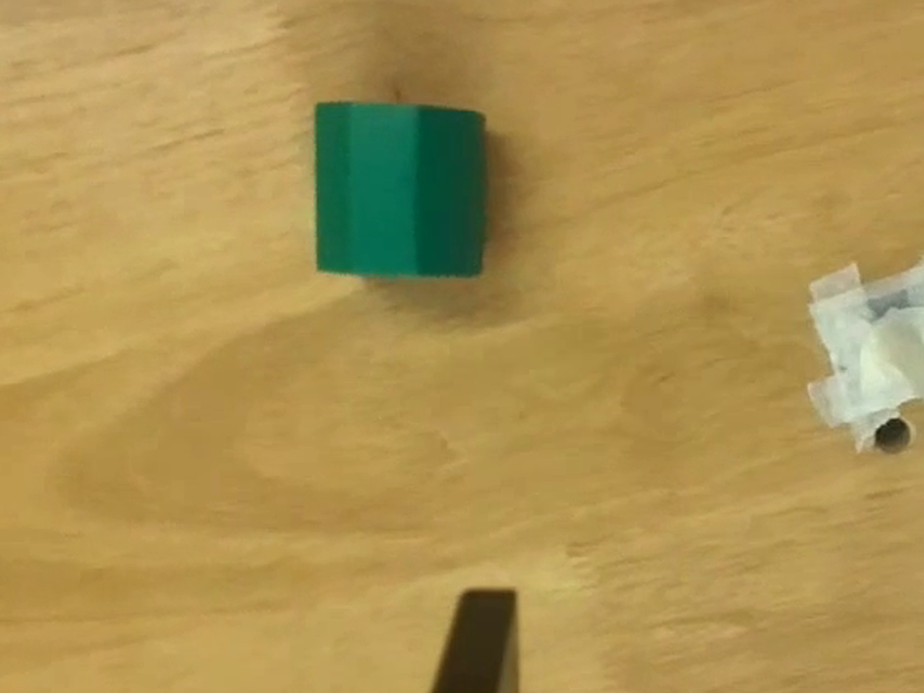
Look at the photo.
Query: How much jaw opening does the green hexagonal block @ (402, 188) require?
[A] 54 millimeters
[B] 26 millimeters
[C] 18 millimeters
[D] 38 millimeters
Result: D
